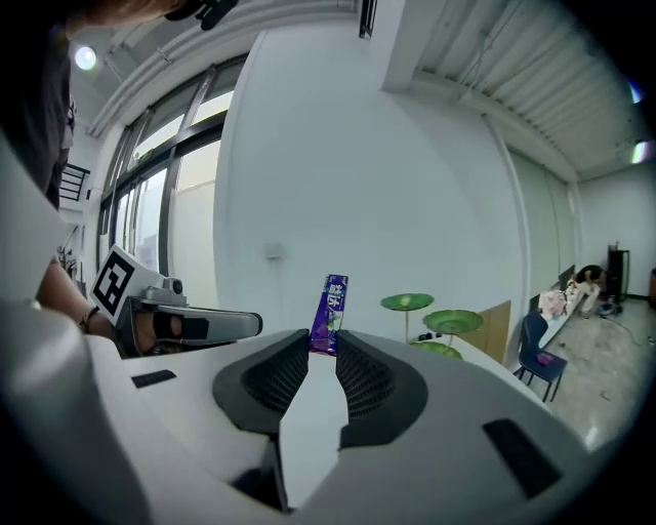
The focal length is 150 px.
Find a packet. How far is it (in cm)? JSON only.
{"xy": [329, 313], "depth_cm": 12.0}
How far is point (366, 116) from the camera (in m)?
0.807
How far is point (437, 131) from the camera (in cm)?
79.3
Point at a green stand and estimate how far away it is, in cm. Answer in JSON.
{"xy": [436, 323], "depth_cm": 43.7}
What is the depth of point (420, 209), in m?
0.793
